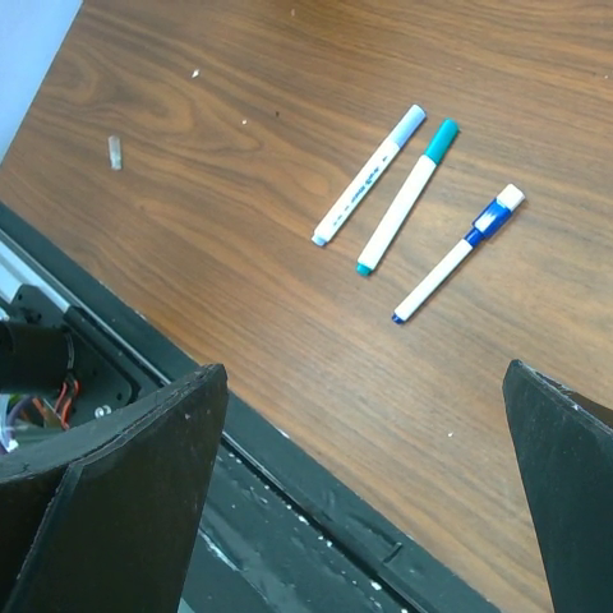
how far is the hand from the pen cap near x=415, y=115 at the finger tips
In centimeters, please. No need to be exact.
Approximately 27 centimeters.
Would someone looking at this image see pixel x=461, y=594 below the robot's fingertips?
Yes.
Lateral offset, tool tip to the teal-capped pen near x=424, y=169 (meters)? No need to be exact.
I'd say 0.04 meters right.
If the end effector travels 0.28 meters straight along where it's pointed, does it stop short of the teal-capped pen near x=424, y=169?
No
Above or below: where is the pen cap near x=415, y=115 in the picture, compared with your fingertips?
In the picture, the pen cap near x=415, y=115 is above the fingertips.
